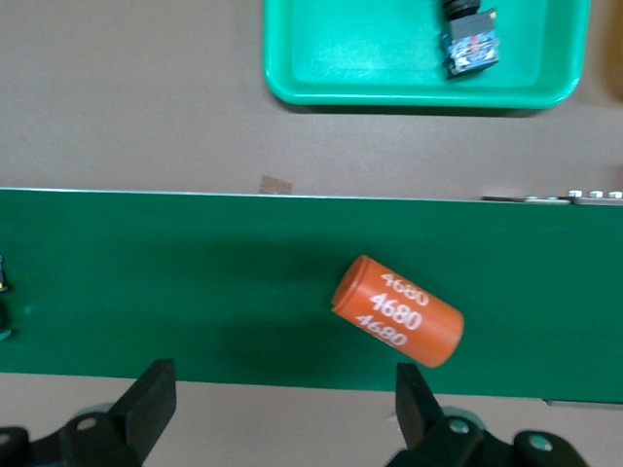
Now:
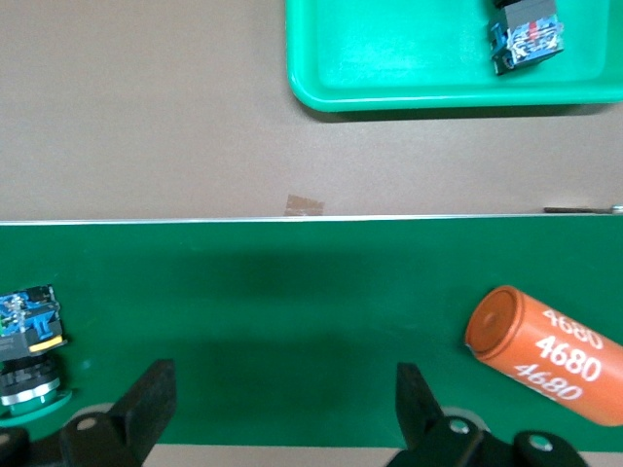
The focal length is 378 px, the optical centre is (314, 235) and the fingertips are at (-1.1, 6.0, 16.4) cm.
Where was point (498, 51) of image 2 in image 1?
[446, 58]
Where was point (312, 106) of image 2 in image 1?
[283, 98]
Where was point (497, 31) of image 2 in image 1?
[446, 41]
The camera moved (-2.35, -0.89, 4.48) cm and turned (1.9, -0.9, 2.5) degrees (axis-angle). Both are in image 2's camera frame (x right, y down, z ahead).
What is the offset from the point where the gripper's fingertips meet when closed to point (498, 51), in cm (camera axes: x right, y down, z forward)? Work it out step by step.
Same point in image 1: (446, 58)
Lens distortion: small
Without the rotation = (446, 58) rotated by (-1.9, 0.9, -2.5) degrees = (443, 67)
Shift in x = 443 - 498 = -55 px
Pixels from centre = 443 - 314 = 129 px
Depth = (focal length * move right - pixels from centre * move ahead) / shift = (378 * (-2.35) - 129 * 4.48) / (-55) = (-888.3 - 577.92) / (-55) = -1466.22 / (-55) = 26.7 cm
Right of the camera ≈ 13.2 cm
Down from the camera ≈ -13.2 cm
From the fingertips = (right, down, depth) - fingertips = (13.2, -13.2, 26.7) - (-1.1, 6.0, 16.4) = (14.3, -19.2, 10.3) cm
Would the fingertips close on that exact spot? no
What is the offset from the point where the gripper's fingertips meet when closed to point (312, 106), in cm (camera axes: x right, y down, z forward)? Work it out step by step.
Same point in image 1: (283, 98)
Lens distortion: small
Without the rotation = (283, 98) rotated by (-1.9, 0.9, -2.5) degrees = (284, 114)
Shift in x = 284 - 312 = -28 px
Pixels from centre = 284 - 314 = -30 px
Depth = (focal length * move right - pixels from centre * move ahead) / shift = (378 * (-2.35) - (-30) * 4.48) / (-28) = (-888.3 - (-134.4)) / (-28) = -753.9 / (-28) = 26.9 cm
Right of the camera = (x - centre x) * depth / focal length = (312 - 314) * 26.9 / 378 = -0.1 cm
Down from the camera = (y - centre y) * depth / focal length = (106 - 235) * 26.9 / 378 = -9.2 cm
From the fingertips = (right, down, depth) - fingertips = (-0.1, -9.2, 26.9) - (-1.1, 6.0, 16.4) = (1.0, -15.2, 10.5) cm
Would the fingertips close on that exact spot? no
